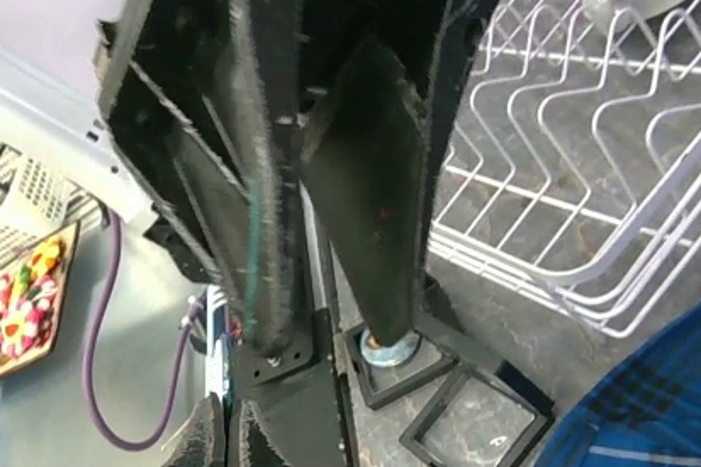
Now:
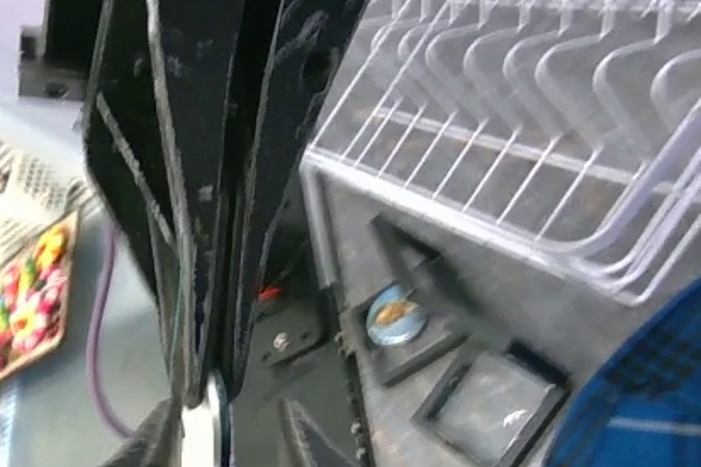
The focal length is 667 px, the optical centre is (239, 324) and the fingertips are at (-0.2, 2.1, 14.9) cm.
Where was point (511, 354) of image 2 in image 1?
[500, 379]
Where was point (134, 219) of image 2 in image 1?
[172, 187]
